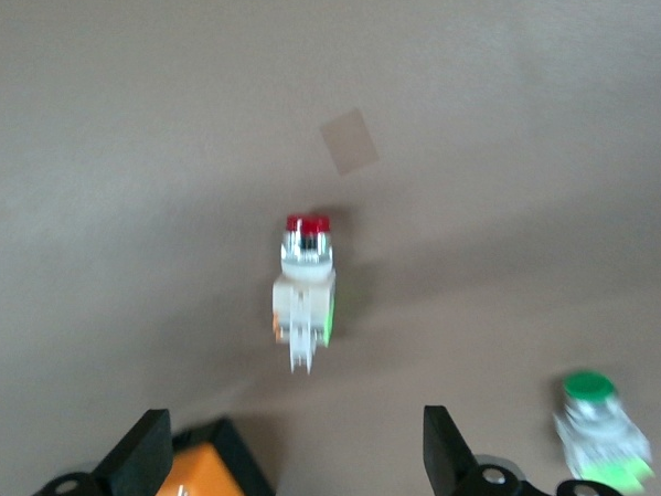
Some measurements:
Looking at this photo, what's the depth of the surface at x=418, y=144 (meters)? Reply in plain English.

Measured from the camera, the surface at x=418, y=144 is 0.229 meters away.

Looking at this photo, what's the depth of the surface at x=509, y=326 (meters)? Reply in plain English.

Measured from the camera, the surface at x=509, y=326 is 0.251 meters away.

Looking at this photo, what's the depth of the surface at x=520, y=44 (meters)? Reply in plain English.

Measured from the camera, the surface at x=520, y=44 is 0.213 meters away.

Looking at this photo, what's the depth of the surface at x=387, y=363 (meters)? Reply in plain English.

Measured from the camera, the surface at x=387, y=363 is 0.265 meters away.

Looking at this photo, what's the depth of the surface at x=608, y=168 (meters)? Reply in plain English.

Measured from the camera, the surface at x=608, y=168 is 0.224 meters away.

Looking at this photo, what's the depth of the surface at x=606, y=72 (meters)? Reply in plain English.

Measured from the camera, the surface at x=606, y=72 is 0.212 meters away.

